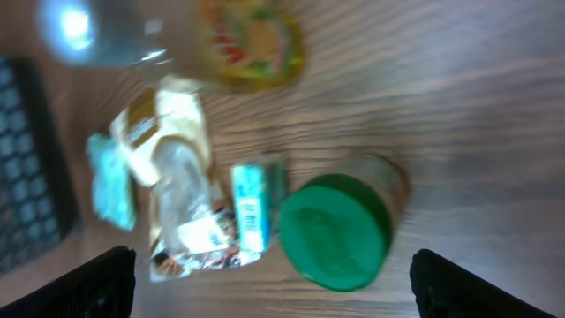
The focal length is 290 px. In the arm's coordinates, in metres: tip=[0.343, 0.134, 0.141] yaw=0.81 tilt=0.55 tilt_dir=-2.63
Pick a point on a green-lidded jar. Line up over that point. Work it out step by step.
Green-lidded jar: at (340, 213)
Going straight down, the gripper lands at: (347, 191)
Offset right in the picture ≈ -0.002 m
Offset up in the picture ≈ -0.011 m
Picture right, in the arm's axes = (cos(yaw), sin(yaw)) = (cos(0.81), sin(0.81)) = (0.689, 0.724)
Picture up, in the arm's axes = (-sin(yaw), cos(yaw)) = (-0.724, 0.689)
Move = offset right * picture right + offset up * picture up = -0.002 * (0.689, 0.724) + (-0.011) * (-0.724, 0.689) = (0.007, -0.009) m
Goal = tip + move = (0.343, 0.134) + (0.007, -0.009) = (0.350, 0.125) m
Length of the move = sqrt(0.007^2 + (-0.009)^2) = 0.011 m
Lined up before moving (within 0.02 m)? 0.011 < 0.02, so yes
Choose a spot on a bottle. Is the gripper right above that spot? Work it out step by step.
Bottle: at (222, 42)
Going straight down, the gripper lands at: (347, 191)
Offset right in the picture ≈ -0.066 m
Offset up in the picture ≈ 0.077 m
Picture right, in the arm's axes = (cos(yaw), sin(yaw)) = (cos(0.81), sin(0.81)) = (0.689, 0.724)
Picture up, in the arm's axes = (-sin(yaw), cos(yaw)) = (-0.724, 0.689)
Move = offset right * picture right + offset up * picture up = -0.066 * (0.689, 0.724) + 0.077 * (-0.724, 0.689) = (-0.101, 0.005) m
Goal = tip + move = (0.343, 0.134) + (-0.101, 0.005) = (0.242, 0.139) m
Length of the move = sqrt((-0.101)^2 + 0.005^2) = 0.101 m
Lined up (within 0.02 m)? 0.101 >= 0.02, so no
